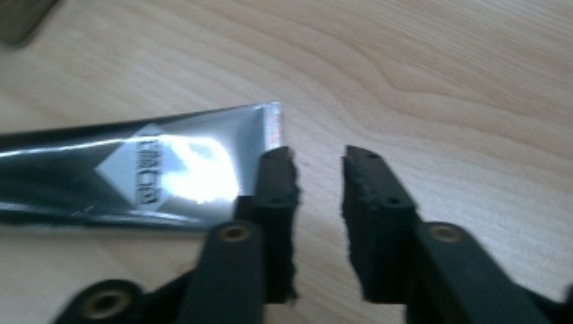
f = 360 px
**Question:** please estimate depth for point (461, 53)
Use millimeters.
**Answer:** 173 millimeters

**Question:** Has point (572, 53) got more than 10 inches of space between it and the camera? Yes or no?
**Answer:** no

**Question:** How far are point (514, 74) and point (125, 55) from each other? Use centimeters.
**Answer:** 19.5 centimeters

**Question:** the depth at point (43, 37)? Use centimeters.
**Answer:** 19.5 centimeters

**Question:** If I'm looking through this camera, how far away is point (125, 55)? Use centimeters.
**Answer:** 18.8 centimeters

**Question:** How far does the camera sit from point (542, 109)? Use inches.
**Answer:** 6.4 inches

